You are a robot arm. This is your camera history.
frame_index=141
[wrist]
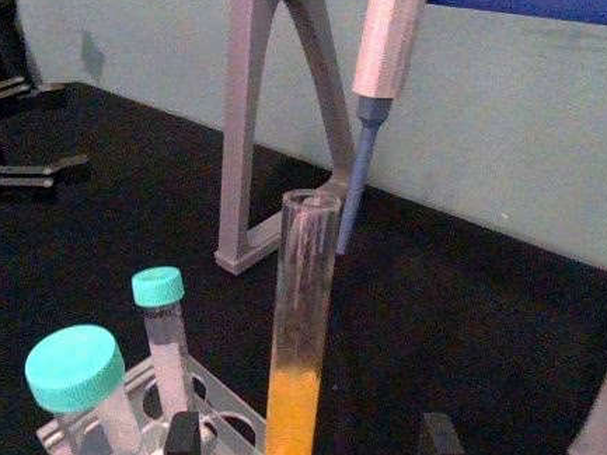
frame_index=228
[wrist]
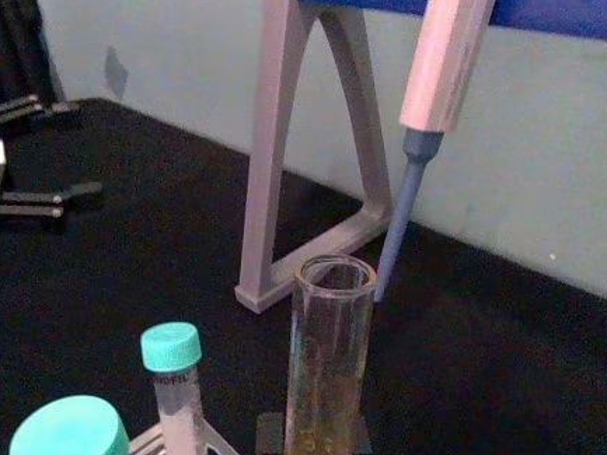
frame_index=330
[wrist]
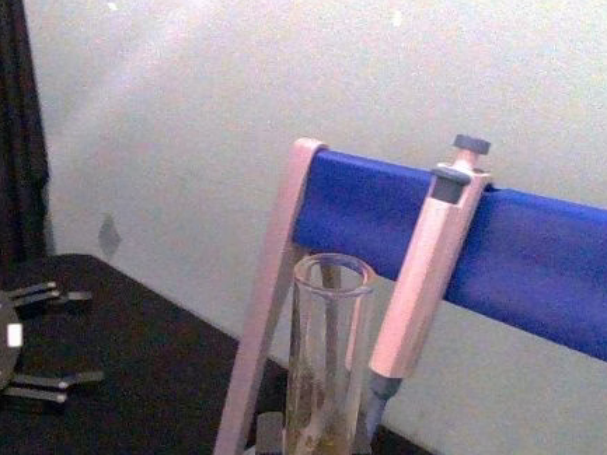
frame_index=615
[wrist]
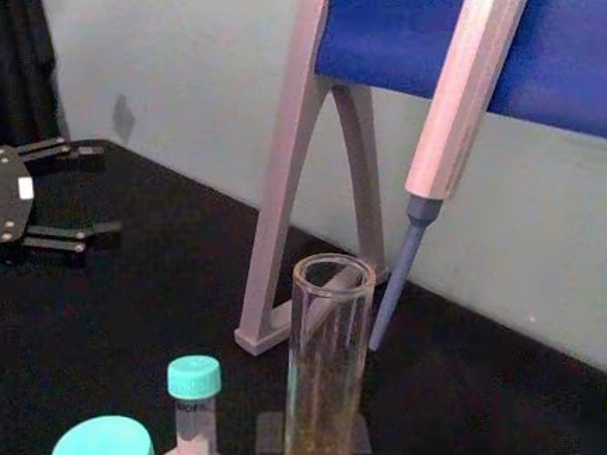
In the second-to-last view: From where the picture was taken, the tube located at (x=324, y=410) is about 12 centimeters away.
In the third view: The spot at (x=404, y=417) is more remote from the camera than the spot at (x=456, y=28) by 9 centimeters.
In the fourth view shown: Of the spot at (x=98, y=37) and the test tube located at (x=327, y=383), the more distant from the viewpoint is the spot at (x=98, y=37).
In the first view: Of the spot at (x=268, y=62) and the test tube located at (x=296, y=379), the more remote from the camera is the spot at (x=268, y=62).
